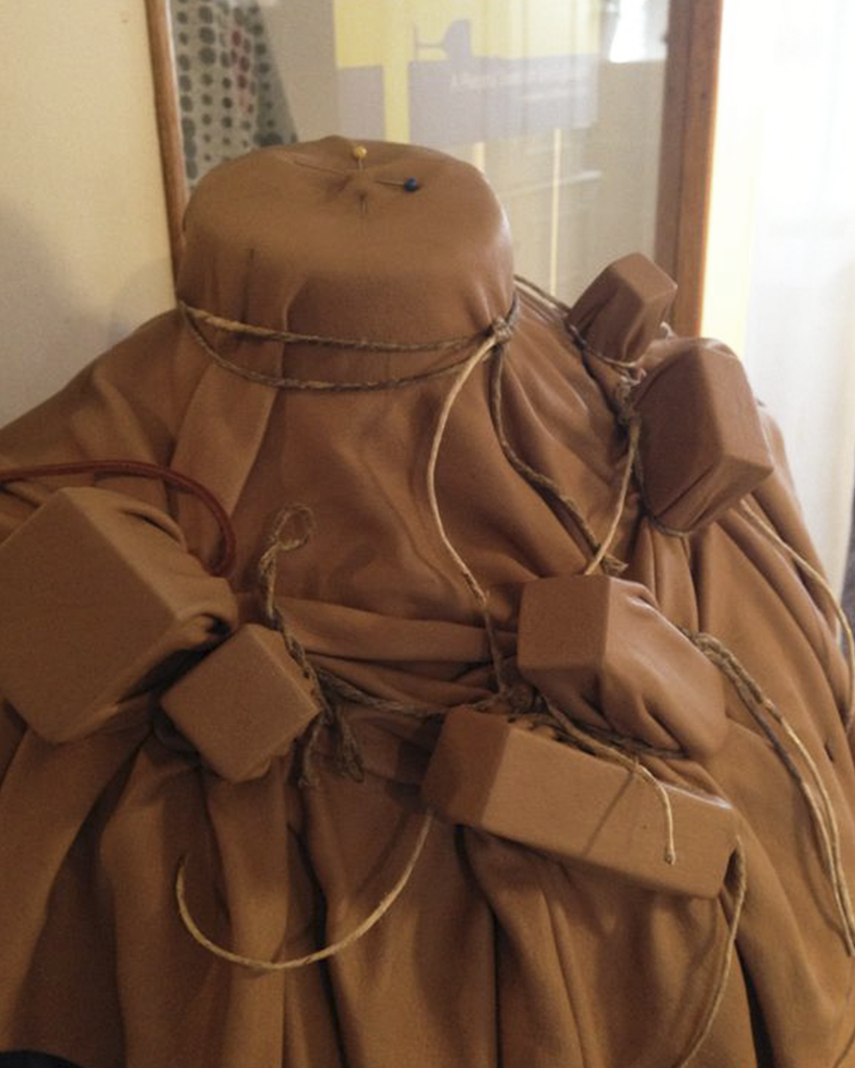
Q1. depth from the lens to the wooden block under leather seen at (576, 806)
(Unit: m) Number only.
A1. 0.554

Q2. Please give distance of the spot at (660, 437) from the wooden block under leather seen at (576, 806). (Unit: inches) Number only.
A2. 6.0

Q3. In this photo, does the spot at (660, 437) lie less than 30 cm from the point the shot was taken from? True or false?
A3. False.

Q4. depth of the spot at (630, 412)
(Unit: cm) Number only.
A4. 65.3

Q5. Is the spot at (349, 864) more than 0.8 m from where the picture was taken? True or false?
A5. False.

